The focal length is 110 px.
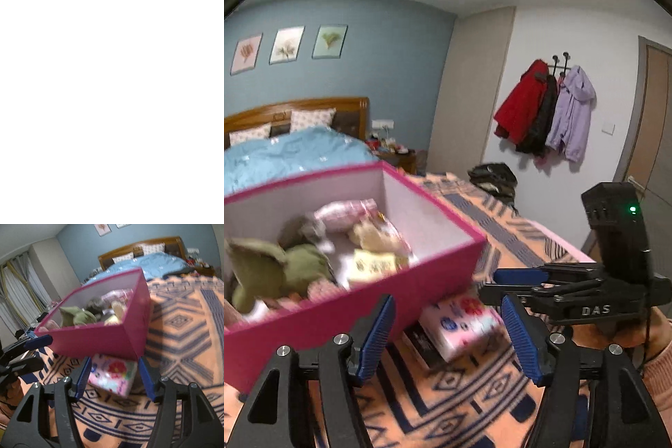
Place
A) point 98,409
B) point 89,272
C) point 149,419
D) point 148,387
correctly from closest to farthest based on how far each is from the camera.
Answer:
1. point 148,387
2. point 149,419
3. point 98,409
4. point 89,272

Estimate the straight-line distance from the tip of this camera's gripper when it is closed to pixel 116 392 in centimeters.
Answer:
4.2

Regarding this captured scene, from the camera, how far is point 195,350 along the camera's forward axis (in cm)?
13.9

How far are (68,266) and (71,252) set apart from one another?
0.428 meters

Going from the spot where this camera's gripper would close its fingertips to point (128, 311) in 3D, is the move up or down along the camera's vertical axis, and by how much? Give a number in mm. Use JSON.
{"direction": "up", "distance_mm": 61}

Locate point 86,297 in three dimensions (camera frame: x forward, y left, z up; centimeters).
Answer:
(38.1, 10.1, 14.8)

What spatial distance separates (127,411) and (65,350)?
188 millimetres

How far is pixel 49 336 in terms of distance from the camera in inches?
5.70

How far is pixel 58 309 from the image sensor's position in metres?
0.325

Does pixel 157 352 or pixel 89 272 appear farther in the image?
pixel 89 272

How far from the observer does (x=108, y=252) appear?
1.699 meters

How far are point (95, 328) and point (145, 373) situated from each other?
0.077 meters

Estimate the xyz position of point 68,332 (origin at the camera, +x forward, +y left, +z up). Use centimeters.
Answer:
(15.7, 6.7, 0.5)

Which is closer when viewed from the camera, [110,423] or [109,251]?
[110,423]

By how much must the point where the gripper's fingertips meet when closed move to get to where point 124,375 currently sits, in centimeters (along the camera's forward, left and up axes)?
(0.3, -1.2, -2.0)

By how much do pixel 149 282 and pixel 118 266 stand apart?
1.504 meters

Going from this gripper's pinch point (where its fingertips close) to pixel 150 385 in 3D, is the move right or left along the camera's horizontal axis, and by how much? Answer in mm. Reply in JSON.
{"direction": "right", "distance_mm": 24}

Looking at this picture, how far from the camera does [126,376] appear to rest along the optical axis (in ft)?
0.432

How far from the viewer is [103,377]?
5.55 inches

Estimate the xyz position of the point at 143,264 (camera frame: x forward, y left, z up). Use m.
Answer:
(1.159, -0.428, 0.974)

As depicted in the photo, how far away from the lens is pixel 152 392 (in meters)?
0.065

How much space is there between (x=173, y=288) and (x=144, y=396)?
13.34 inches

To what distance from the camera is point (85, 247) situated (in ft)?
5.864

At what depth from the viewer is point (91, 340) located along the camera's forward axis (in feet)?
0.500

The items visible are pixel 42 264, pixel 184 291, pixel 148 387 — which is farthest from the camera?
pixel 42 264

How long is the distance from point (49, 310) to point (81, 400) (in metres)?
2.586
